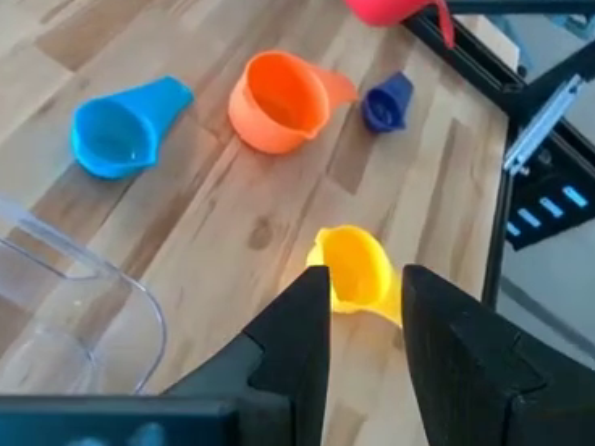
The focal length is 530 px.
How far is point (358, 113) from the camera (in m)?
0.589
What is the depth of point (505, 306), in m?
1.952
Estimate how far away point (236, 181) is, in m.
0.463
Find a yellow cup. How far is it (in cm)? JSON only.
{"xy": [346, 251], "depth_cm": 46.1}
